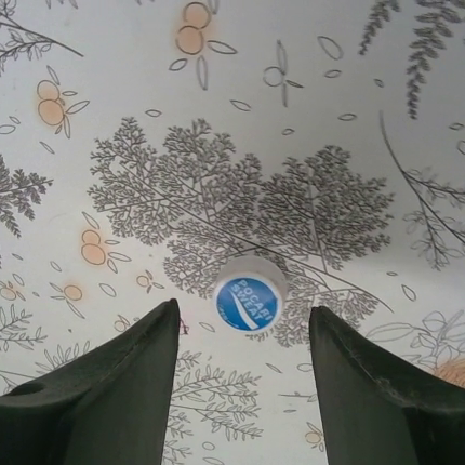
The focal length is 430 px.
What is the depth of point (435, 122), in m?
0.15
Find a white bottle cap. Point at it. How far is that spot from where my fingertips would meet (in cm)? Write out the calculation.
Where the fingertips would meet: pixel (243, 312), depth ≈ 14.9 cm
White bottle cap: pixel (250, 294), depth ≈ 16.7 cm
Ahead = object depth - fingertip depth = 16.7 - 14.9 = 1.8 cm
Right of the fingertips ≈ 0.2 cm
Down from the fingertips ≈ -0.5 cm
Straight-line distance = sqrt(ahead^2 + right^2 + down^2) = sqrt(1.8^2 + 0.2^2 + (-0.5)^2) = 1.9 cm
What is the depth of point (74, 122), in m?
0.16
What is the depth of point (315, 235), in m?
0.17
